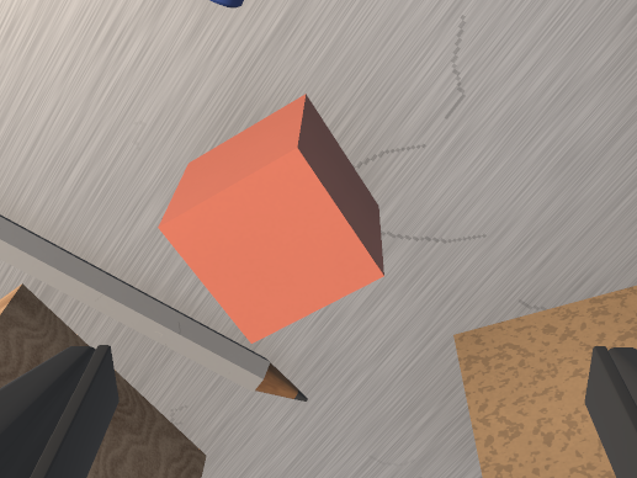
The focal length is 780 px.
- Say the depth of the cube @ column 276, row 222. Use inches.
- I'd say 5.0 inches.
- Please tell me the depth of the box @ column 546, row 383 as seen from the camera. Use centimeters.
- The box @ column 546, row 383 sits about 14.6 centimeters away.
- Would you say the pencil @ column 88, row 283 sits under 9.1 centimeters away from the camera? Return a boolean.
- False
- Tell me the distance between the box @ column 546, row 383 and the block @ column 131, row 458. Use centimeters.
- I get 8.7 centimeters.
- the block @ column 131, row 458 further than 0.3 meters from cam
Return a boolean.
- False
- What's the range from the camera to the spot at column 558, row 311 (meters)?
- Approximately 0.163 meters.
